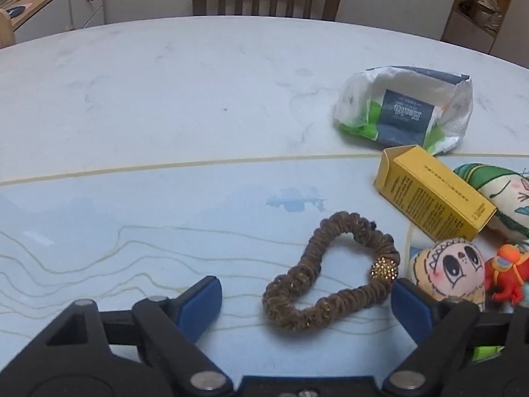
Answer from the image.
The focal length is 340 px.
To pick up the yellow box, how wide is it across? Tell me briefly. -> Edge to edge, the yellow box spans 42mm.
How far off is the yellow box at column 434, row 198 from the table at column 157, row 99? Use a full sentence. -> The Euclidean distance from the table to the yellow box measures 234mm.
In this image, which is closer: the red toy charm or the crumpled white wrapper? Use a full sentence. -> Comparing how far the red toy charm and the crumpled white wrapper are from the camera, the nearer is the red toy charm.
